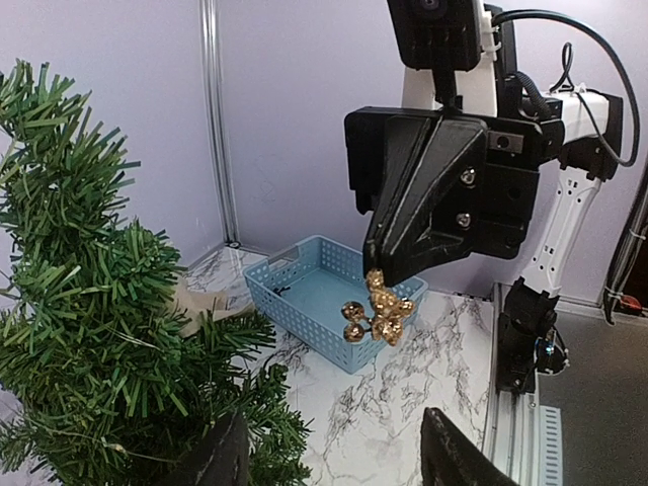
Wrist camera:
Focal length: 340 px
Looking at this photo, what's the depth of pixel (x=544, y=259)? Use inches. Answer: 17.6in.
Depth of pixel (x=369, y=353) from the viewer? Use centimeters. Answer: 53.4cm.
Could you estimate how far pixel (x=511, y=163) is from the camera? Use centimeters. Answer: 14.7cm.
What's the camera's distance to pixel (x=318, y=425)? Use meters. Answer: 0.441m.
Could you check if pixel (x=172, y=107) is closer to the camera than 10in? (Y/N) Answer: N.
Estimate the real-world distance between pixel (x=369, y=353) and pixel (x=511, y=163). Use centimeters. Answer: 44.2cm.
